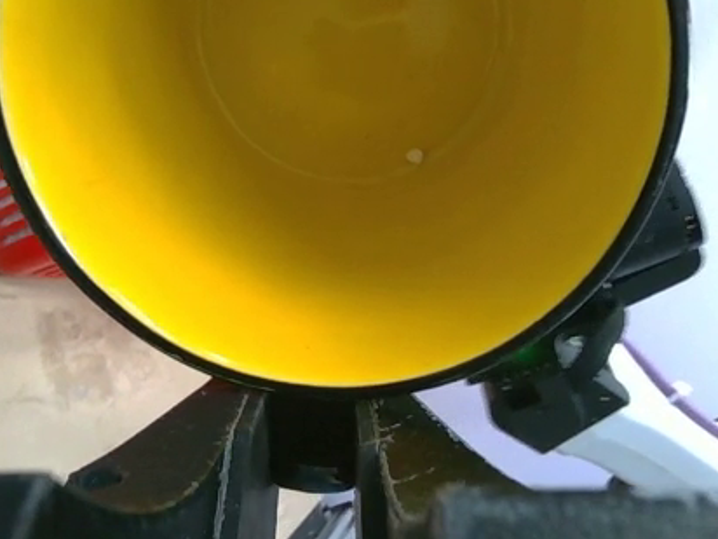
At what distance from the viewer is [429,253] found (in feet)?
0.41

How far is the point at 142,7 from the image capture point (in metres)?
0.11

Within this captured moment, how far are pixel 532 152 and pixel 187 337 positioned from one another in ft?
0.22

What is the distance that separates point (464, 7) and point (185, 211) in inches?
2.75

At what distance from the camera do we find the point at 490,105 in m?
0.14

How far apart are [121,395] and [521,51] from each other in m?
0.54

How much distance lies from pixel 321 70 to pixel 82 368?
0.48 m

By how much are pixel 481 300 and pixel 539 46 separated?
1.93 inches

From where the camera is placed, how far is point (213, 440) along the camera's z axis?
8.6 cm

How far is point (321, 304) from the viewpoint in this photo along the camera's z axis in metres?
0.12

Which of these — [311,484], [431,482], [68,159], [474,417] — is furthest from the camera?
[474,417]

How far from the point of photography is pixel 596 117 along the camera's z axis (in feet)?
0.35

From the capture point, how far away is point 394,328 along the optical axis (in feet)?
0.36

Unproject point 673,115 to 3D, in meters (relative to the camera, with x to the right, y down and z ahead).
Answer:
(0.043, -0.021, 0.091)

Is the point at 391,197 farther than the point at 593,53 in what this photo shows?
Yes

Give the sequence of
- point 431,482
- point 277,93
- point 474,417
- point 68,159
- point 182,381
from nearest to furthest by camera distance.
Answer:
point 431,482
point 68,159
point 277,93
point 182,381
point 474,417

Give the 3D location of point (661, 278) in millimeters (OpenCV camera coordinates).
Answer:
(139, 4, 313)

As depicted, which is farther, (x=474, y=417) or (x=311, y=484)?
(x=474, y=417)

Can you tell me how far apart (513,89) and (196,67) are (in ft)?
0.21

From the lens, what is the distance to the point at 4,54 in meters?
0.09

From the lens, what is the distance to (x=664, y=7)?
0.09 meters

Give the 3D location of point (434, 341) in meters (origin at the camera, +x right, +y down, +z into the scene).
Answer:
(0.011, 0.011, 0.104)

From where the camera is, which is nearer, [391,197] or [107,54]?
[107,54]
